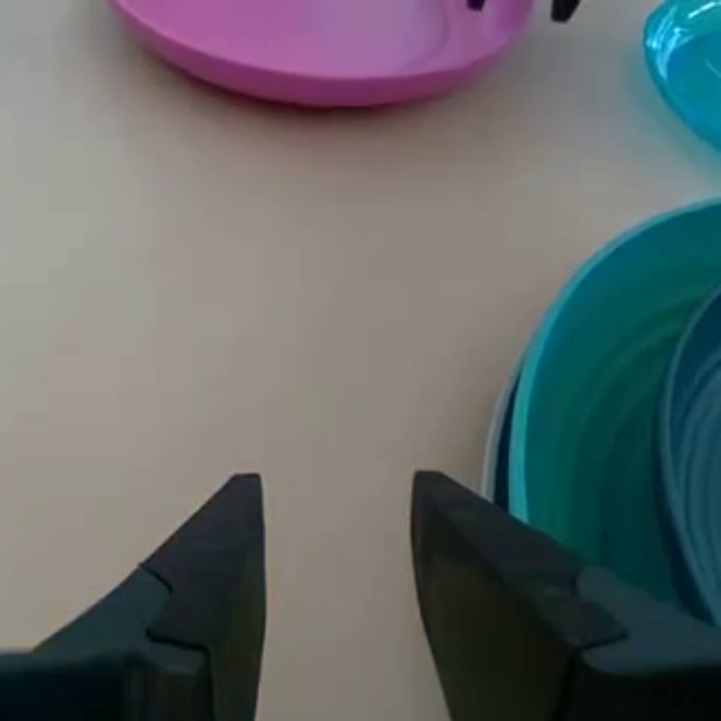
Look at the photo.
In the left-right direction, the large teal plate at (593, 332) is displaced from the claw by 8 centimeters to the right.
Depth-wise, along the approach, the large teal plate at (593, 332) lies in front of the fingers by 9 centimeters.
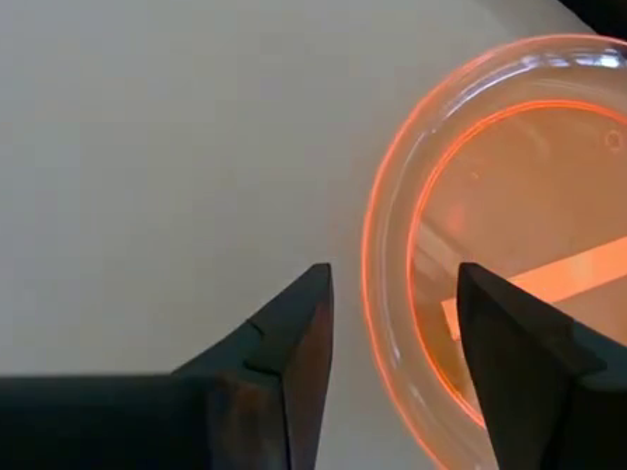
In the left-right direction, the small orange plate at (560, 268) is displaced from the claw by 6 centimeters to the right.
Depth-wise, along the approach, the small orange plate lies in front of the fingers by 4 centimeters.
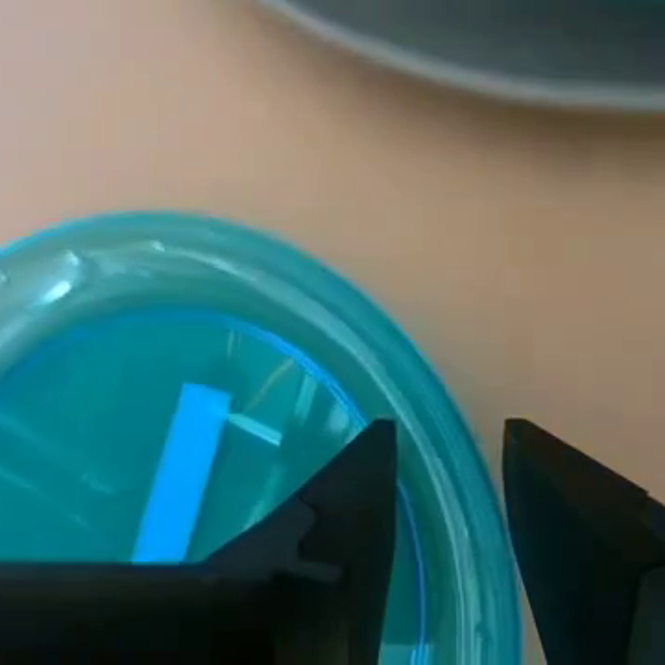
In the left-right direction, the teal plate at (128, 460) is displaced from the claw by 7 centimeters to the left.
